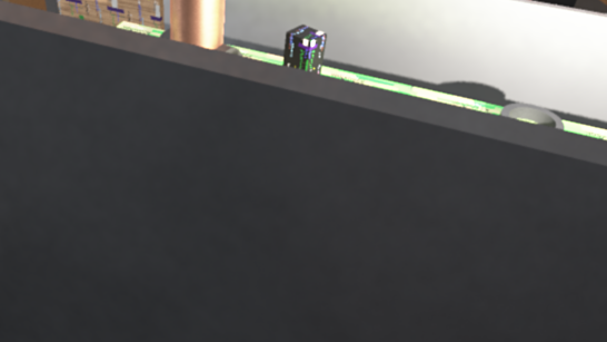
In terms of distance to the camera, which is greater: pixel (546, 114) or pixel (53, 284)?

Pixel (546, 114)

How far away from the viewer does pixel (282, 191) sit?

293 millimetres

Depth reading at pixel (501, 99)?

1353 millimetres

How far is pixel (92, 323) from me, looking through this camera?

419 millimetres

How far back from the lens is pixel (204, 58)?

273 millimetres

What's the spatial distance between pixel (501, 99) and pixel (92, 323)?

1133 millimetres

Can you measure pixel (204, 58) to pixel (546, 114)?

932 millimetres

